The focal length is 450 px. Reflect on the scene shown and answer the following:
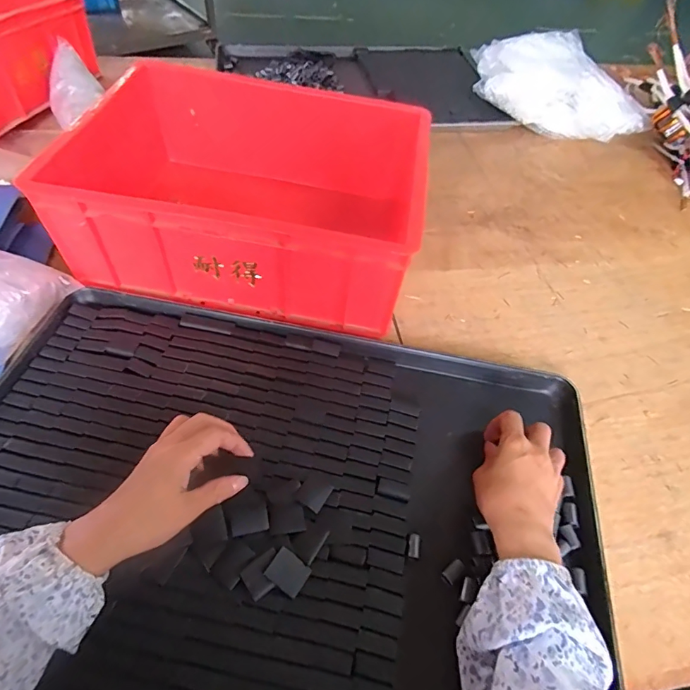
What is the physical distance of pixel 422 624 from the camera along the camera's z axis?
0.359 metres

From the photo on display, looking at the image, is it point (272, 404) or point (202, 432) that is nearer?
point (202, 432)

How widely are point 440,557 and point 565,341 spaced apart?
0.330m

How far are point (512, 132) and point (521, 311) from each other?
0.496 m

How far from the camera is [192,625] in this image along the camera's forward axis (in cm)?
35.2

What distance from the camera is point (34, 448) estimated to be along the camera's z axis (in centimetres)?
42.5

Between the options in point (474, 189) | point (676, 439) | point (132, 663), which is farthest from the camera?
point (474, 189)

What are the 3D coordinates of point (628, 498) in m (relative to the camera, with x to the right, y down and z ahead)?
(0.286, 0.154, 0.452)

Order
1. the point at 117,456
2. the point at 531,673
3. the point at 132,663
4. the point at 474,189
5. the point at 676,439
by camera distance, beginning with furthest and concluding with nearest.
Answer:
1. the point at 474,189
2. the point at 676,439
3. the point at 117,456
4. the point at 132,663
5. the point at 531,673

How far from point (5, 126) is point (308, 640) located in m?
0.873

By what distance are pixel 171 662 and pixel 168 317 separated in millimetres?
341

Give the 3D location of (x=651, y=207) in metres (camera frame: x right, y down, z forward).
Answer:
(0.528, -0.237, 0.773)

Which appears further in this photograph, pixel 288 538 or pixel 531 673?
pixel 288 538

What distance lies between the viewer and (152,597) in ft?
1.168

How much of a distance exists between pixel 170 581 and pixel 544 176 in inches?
33.35

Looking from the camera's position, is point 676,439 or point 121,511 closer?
point 121,511

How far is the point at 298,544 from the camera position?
1.257 feet

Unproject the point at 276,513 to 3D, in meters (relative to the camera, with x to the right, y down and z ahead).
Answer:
(-0.060, 0.150, 0.398)

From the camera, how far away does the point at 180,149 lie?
707 mm

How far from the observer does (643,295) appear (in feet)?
2.074

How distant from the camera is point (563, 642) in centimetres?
29.1

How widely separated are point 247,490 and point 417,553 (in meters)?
0.161

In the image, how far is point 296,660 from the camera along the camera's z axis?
0.345 m
